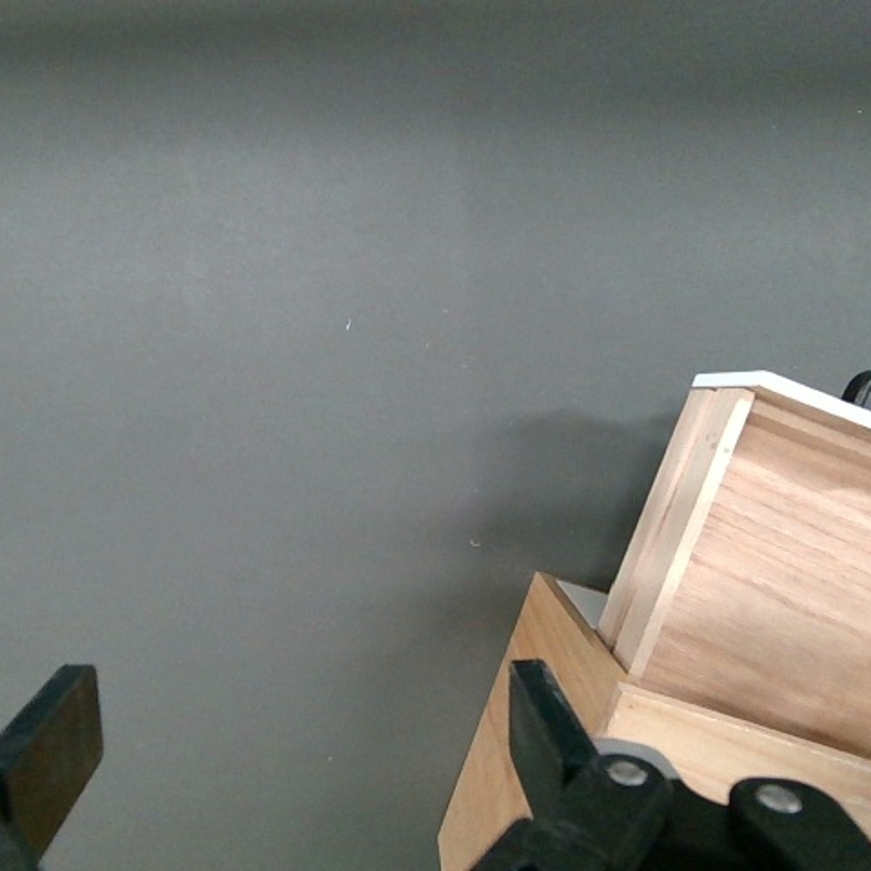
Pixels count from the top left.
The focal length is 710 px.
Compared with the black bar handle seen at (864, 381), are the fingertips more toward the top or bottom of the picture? The fingertips are nearer the bottom of the picture than the black bar handle seen at (864, 381).
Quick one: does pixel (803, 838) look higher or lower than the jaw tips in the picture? Pixel (803, 838) is lower in the picture.
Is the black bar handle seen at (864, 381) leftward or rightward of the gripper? I'm going with right.
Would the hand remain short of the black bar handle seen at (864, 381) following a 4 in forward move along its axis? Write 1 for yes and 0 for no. 1
